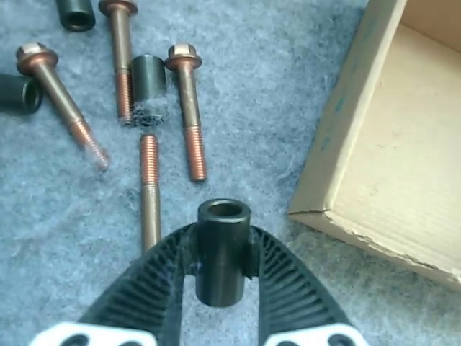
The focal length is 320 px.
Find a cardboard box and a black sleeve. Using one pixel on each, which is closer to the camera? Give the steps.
Cardboard box: pixel (339, 144), depth ≈ 14.6 cm
Black sleeve: pixel (225, 277), depth ≈ 11.9 cm
Comparison: 11.9 < 14.6
Closer: black sleeve
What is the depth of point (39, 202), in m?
0.17
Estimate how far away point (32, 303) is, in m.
0.16
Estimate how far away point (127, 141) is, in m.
0.18
